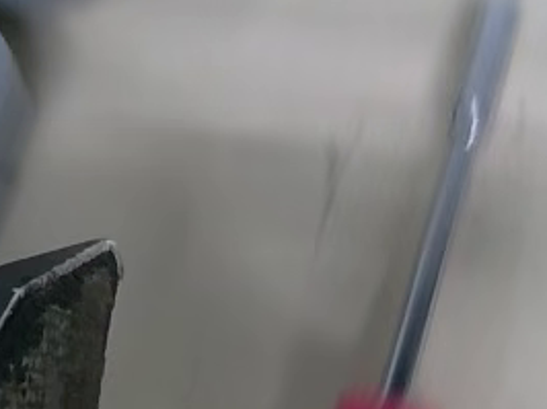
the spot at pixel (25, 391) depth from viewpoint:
7.1cm
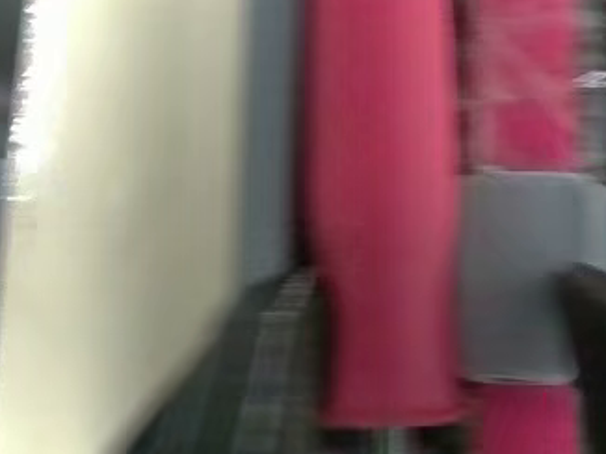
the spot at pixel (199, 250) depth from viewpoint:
12.5cm
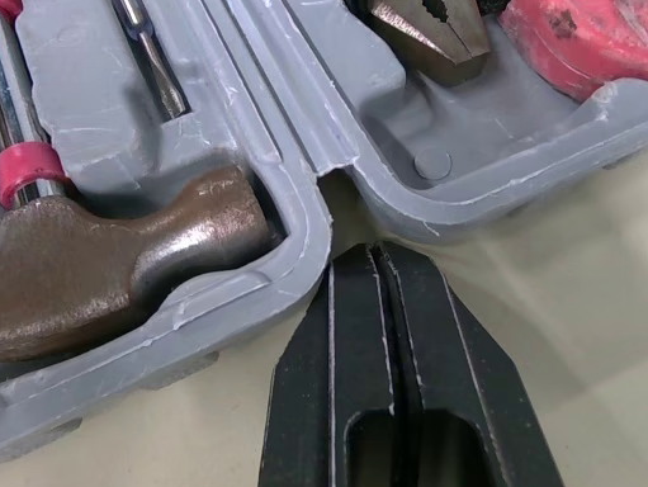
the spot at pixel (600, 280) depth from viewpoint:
10.2cm
